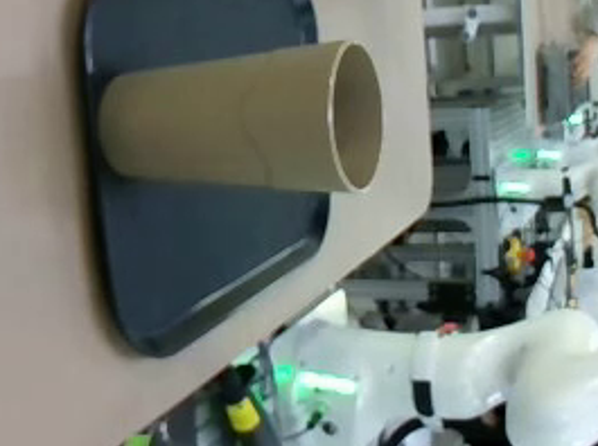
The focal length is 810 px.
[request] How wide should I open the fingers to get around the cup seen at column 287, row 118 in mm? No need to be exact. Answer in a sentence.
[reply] In reality, the cup seen at column 287, row 118 is 71 mm wide.
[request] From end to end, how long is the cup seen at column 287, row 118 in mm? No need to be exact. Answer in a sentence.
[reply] In real life, the cup seen at column 287, row 118 is about 171 mm long.
